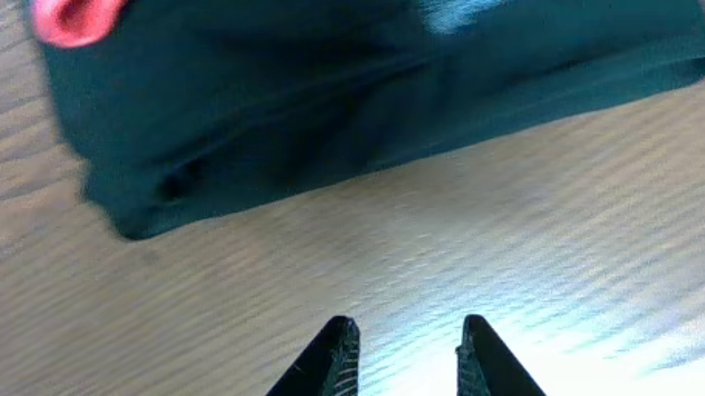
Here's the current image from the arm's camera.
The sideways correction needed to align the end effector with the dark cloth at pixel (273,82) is 4.2 centimeters to the left.
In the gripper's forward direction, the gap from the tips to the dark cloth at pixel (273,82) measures 9.6 centimeters.
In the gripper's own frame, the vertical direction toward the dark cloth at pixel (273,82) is up.
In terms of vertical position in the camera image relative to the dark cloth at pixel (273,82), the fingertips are further down.
